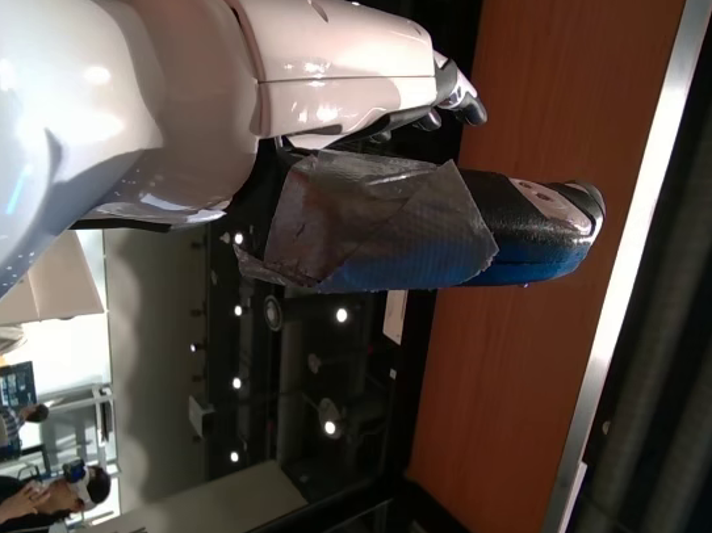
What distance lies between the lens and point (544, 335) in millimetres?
596

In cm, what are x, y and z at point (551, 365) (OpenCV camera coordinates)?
(22.6, 11.5, 59.3)

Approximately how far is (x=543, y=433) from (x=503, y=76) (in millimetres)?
428

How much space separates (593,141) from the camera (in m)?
0.51

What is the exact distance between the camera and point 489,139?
635 mm

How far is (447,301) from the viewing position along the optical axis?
742 millimetres

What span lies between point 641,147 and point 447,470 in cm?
54.1

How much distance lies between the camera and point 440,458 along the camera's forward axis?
2.610 feet

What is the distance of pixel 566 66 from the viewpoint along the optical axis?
532 mm

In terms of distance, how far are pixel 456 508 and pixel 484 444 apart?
0.14m

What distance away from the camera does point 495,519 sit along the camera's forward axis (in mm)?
701

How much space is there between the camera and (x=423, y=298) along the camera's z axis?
2.509 ft

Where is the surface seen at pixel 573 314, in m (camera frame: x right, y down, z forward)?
(0.237, 0.052, 0.557)

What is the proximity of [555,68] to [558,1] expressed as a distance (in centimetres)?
6.8

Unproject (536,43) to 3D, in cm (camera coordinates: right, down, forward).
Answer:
(19.9, -24.6, 56.3)

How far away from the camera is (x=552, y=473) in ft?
2.00
